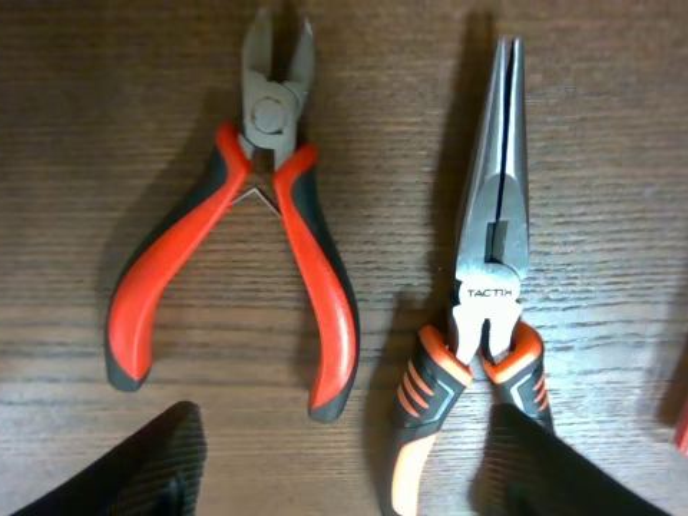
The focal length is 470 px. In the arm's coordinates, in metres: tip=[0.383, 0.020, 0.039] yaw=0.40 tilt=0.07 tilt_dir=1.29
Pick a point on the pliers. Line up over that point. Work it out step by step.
Pliers: pixel (271, 99)
Where the gripper would land: (337, 340)
Offset right in the image ~ -0.015 m
Offset up in the image ~ 0.062 m
Image right, in the arm's axes = (cos(yaw), sin(yaw)) = (cos(0.40), sin(0.40)) = (0.921, 0.389)
Image up, in the arm's axes = (-sin(yaw), cos(yaw)) = (-0.389, 0.921)
Move = offset right * image right + offset up * image up = -0.015 * (0.921, 0.389) + 0.062 * (-0.389, 0.921) = (-0.038, 0.051) m
Goal = tip + move = (0.383, 0.020) + (-0.038, 0.051) = (0.345, 0.071) m
Distance to move = sqrt((-0.038)**2 + 0.051**2) = 0.064 m
Lined up already (within 0.02 m)? 0.064 >= 0.02, so no
